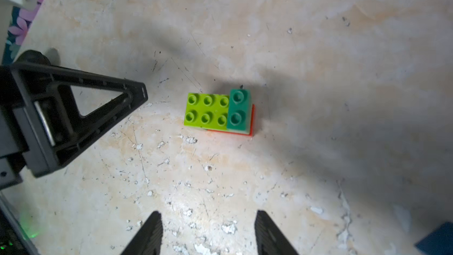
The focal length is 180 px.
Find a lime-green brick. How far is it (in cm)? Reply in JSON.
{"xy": [204, 111], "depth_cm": 16.6}
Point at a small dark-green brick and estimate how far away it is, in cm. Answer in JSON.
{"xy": [238, 109], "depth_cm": 14.4}
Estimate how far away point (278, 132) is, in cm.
19.3
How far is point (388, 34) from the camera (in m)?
0.176
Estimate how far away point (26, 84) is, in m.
0.103
